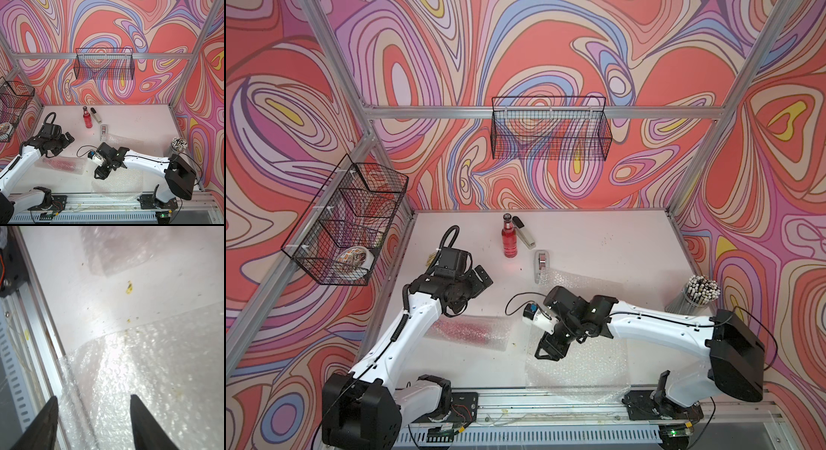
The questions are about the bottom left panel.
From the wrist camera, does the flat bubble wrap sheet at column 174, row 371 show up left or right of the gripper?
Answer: I'd say right.
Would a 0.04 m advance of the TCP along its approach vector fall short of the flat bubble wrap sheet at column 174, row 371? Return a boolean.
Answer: True
